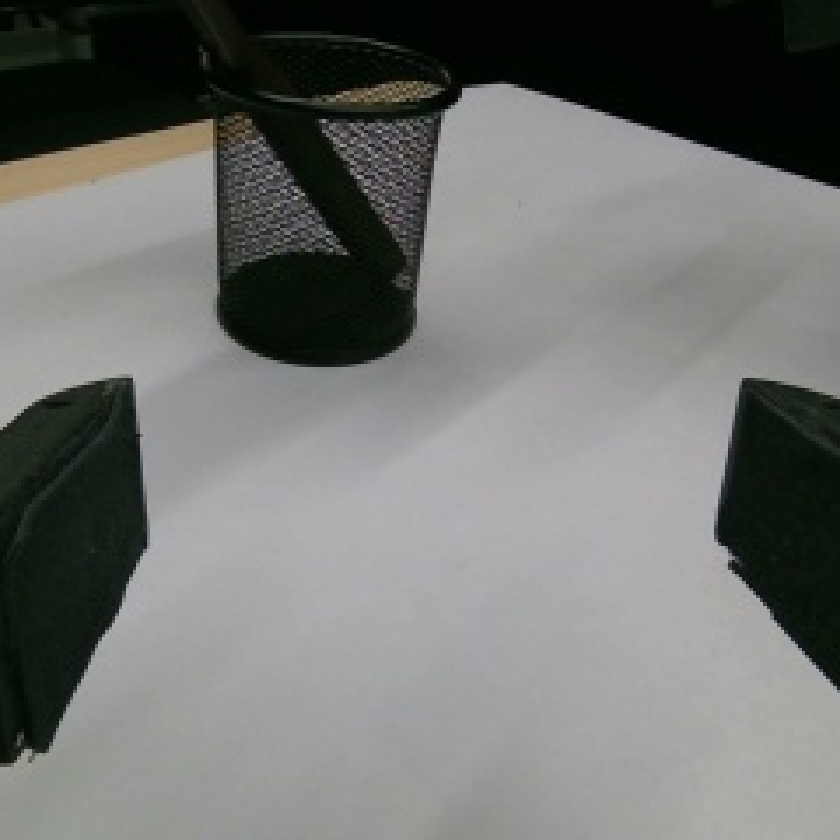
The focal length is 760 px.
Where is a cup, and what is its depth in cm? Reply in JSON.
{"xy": [327, 134], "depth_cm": 23.7}
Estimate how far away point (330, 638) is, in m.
0.200
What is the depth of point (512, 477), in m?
0.257
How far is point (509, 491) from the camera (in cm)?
25.2
